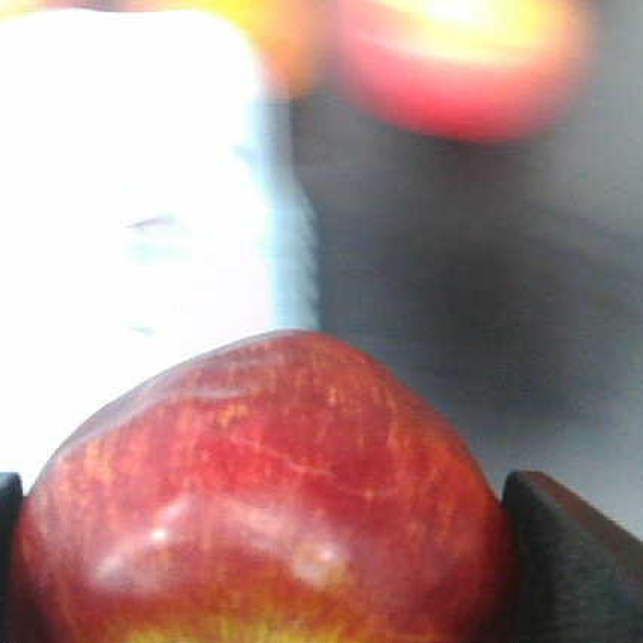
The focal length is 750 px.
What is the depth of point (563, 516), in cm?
10.0
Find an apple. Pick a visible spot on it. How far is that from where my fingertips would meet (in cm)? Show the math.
Where the fingertips would meet: at (263, 532), depth ≈ 12.0 cm
Apple: at (267, 540), depth ≈ 9.2 cm
Forward = object depth - fingertip depth = 9.2 - 12.0 = -2.8 cm
Right of the fingertips ≈ 0.0 cm
Down from the fingertips ≈ -0.6 cm
Distance = √(forward² + right² + down²) = √((-2.8)² + 0.0² + (-0.6)²) = 2.9 cm
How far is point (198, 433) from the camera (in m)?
0.102
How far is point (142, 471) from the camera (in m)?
0.100
